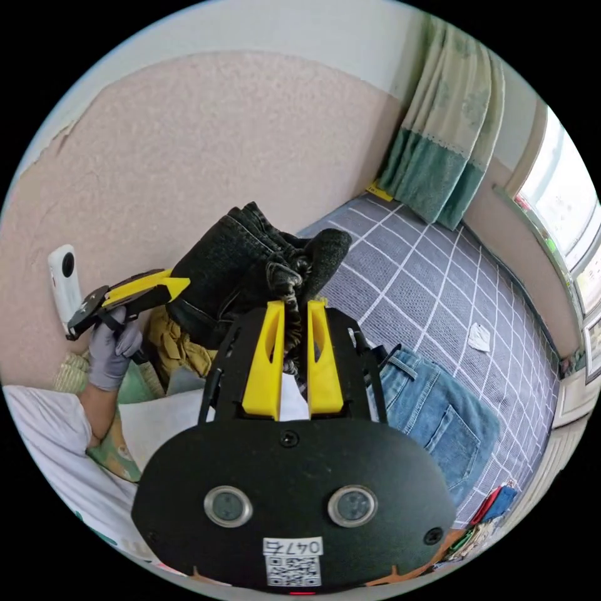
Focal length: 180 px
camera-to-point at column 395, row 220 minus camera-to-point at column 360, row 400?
~690mm
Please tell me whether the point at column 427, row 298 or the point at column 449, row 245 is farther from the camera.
the point at column 449, row 245
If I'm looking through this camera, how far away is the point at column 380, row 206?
~796mm
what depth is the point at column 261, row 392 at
~64mm
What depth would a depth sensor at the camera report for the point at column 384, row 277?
~605mm
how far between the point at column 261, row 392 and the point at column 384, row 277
~644mm
